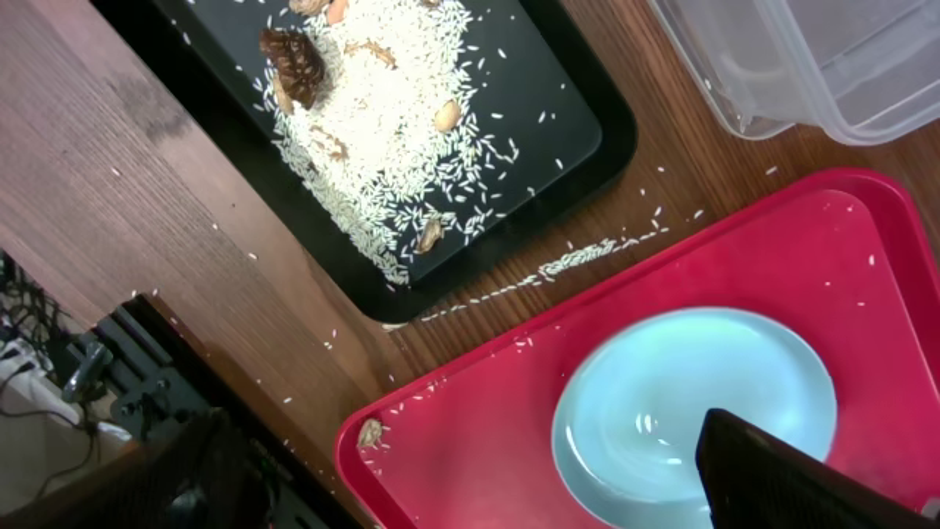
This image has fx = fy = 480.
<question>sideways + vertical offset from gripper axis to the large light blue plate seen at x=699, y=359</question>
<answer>15.6 cm to the right, 12.6 cm down</answer>
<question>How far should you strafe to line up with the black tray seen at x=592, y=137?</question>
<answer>7.3 cm to the right</answer>
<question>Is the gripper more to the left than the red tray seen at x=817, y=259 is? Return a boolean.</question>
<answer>true</answer>
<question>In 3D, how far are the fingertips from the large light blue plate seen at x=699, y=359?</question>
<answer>around 27.6 cm</answer>
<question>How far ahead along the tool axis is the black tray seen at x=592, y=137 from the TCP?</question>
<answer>around 21.7 cm</answer>
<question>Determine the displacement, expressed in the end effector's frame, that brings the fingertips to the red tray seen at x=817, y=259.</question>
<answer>22.0 cm to the right, 5.6 cm down, 20.0 cm forward</answer>
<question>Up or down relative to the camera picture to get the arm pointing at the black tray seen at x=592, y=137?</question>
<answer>up</answer>
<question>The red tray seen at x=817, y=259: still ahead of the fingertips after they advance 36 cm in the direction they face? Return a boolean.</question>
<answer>false</answer>
